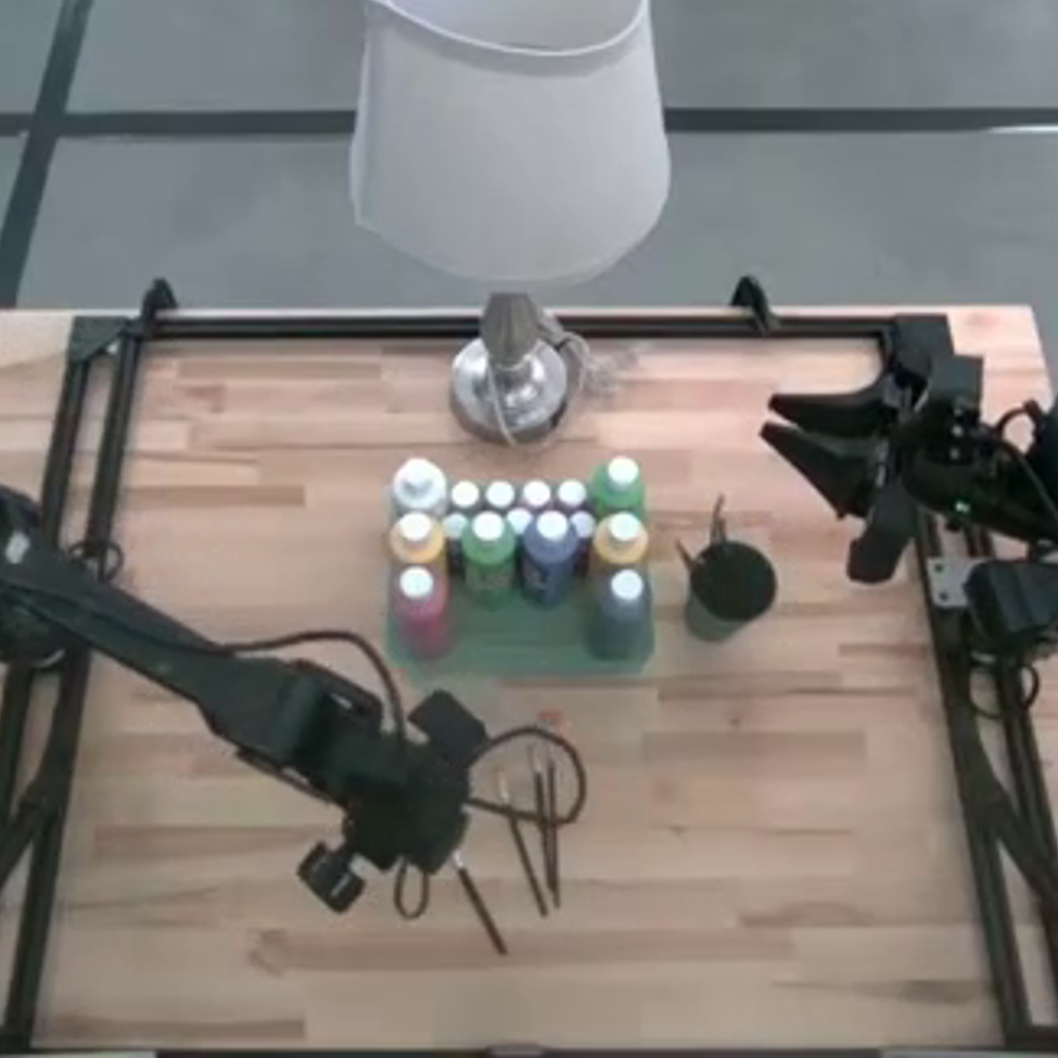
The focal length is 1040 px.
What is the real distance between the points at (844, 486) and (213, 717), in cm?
44.5
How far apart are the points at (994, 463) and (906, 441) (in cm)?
6.4
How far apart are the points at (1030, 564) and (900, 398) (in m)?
0.29
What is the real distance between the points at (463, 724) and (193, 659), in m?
0.25
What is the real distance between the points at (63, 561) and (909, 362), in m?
0.58
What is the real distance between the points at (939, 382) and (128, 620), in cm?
53.1
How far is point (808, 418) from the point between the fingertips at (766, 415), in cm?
3.3
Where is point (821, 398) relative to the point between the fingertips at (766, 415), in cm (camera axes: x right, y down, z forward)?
3.9, -1.1, 0.2
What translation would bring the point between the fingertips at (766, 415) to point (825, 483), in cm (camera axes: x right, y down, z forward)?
3.4, 4.7, -1.9
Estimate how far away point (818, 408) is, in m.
0.71
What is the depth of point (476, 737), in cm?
83.8
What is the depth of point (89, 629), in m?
0.66
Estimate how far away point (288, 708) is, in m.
0.70
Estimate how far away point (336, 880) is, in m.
0.80
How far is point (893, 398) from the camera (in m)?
0.71
